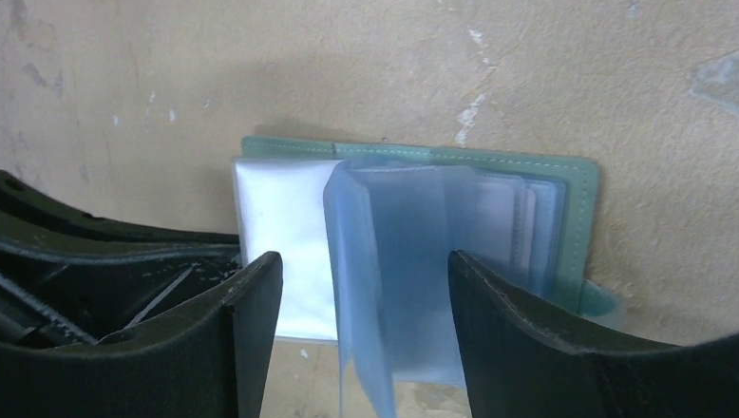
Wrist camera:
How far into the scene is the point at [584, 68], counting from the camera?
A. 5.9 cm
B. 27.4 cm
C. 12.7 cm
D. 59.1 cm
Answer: C
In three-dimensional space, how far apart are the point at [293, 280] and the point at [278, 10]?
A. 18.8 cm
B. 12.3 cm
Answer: B
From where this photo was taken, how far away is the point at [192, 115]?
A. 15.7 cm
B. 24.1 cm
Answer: B
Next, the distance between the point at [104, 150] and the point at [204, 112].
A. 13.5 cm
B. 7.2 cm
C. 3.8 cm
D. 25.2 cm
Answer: A
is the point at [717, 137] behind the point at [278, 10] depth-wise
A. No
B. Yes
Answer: A
